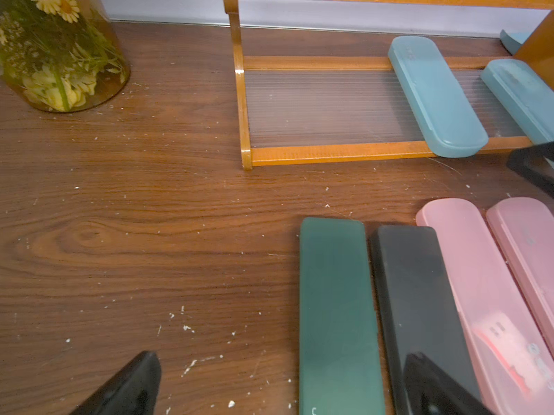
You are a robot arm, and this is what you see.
Q: Say how far the surface at (146,13) is from the surface at (351,56). Roughly is fine. Spell it out.
A: thirty-seven centimetres
Q: Estimate the camera's range to the surface at (415,396). Roughly is fine. Spell it out.
A: eight centimetres
Q: Give the depth of the surface at (351,56) relative to the camera. Roughly is fine. Spell it out.
A: forty-four centimetres
Q: how far away is the surface at (146,13) from the camera in this shot
Roughly is fine. Spell it out.
A: forty-five centimetres
Q: Which of these two is further from the camera: the surface at (216,252), the surface at (87,163)?
A: the surface at (87,163)
Q: Camera-wise, the surface at (343,362) or the surface at (44,182), which is closer?
A: the surface at (343,362)
